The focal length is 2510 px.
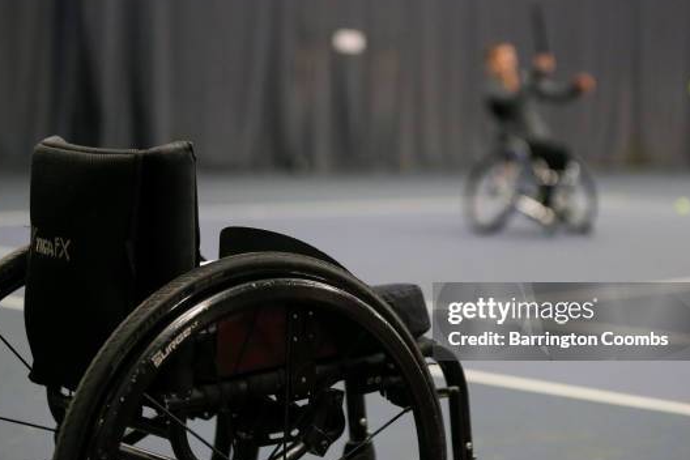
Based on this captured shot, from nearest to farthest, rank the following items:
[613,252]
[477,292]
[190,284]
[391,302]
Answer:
[190,284] → [391,302] → [477,292] → [613,252]

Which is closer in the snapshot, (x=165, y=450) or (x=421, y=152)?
(x=165, y=450)

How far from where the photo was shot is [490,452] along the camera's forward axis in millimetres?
5572

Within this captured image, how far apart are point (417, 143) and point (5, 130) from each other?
635 cm

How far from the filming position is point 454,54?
29479 millimetres

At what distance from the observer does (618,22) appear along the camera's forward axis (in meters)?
31.8

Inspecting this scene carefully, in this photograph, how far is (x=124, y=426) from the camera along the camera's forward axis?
3.18m

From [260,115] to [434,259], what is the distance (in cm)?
1488

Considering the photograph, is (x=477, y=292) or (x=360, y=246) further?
(x=360, y=246)

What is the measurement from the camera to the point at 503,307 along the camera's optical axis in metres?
7.61

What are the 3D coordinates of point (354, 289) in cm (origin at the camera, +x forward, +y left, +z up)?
(357, -1, -8)

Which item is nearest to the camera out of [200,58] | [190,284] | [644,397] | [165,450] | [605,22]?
[190,284]

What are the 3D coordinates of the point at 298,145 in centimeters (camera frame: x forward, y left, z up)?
(2768, 51, 93)

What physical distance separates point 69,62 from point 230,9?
2240 millimetres

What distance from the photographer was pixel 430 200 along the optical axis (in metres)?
21.2

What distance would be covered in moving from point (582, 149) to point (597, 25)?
62.8 inches

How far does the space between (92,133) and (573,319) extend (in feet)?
56.6

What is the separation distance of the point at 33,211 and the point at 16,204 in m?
14.2

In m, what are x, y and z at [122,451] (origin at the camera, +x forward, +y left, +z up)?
(3.76, 0.33, -0.33)

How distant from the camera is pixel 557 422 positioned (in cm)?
613

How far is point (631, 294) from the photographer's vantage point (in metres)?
10.0

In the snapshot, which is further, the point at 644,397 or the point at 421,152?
the point at 421,152

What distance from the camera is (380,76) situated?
28.7m
